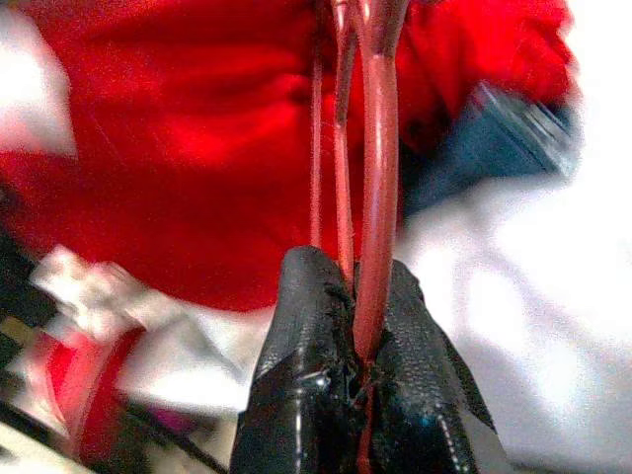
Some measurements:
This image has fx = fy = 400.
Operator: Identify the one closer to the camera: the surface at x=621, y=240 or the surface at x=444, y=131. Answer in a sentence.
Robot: The surface at x=621, y=240 is closer.
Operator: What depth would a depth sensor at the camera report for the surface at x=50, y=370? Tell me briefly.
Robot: Somewhere near 44.0 cm.
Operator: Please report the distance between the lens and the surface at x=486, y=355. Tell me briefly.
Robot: About 17.1 cm from the camera.
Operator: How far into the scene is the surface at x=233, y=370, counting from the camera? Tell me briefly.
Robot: 27.7 cm.
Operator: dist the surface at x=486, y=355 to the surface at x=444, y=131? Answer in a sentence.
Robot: I'd say 14.8 cm.
